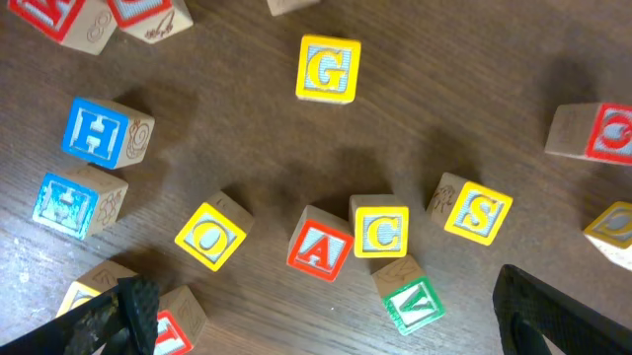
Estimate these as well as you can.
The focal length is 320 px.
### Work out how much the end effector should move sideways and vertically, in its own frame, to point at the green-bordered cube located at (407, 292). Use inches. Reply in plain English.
The in-plane displacement from the gripper axis to the green-bordered cube located at (407, 292) amounts to 2.1 in right and 2.8 in down.

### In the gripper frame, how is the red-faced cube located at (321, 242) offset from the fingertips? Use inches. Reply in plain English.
Measured from the fingertips in the tool frame, the red-faced cube located at (321, 242) lies 0.1 in right, 1.5 in down and 3.0 in forward.

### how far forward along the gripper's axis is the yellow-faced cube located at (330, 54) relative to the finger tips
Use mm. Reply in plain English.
The approach-axis offset between the TCP and the yellow-faced cube located at (330, 54) is 102 mm.

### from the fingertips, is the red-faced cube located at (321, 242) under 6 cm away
No.

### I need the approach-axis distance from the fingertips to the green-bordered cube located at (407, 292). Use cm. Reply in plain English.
In the pointing direction, the distance still to close between the jaws and the green-bordered cube located at (407, 292) is 6.8 cm.

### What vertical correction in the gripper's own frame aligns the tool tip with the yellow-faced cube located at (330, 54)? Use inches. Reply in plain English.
For the arm to point straight at the yellow-faced cube located at (330, 54), its up/down shift in the end effector's frame is 2.2 in up.

